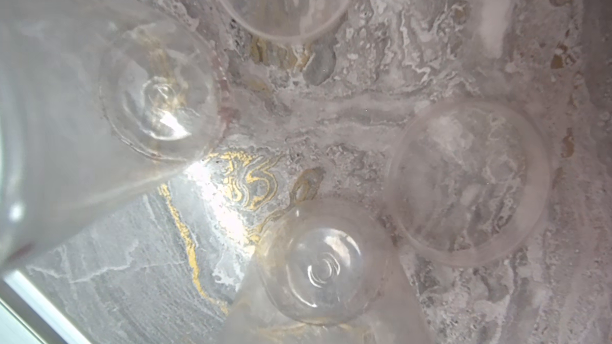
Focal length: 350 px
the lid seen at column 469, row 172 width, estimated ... 73 mm
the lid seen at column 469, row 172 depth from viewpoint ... 152 mm
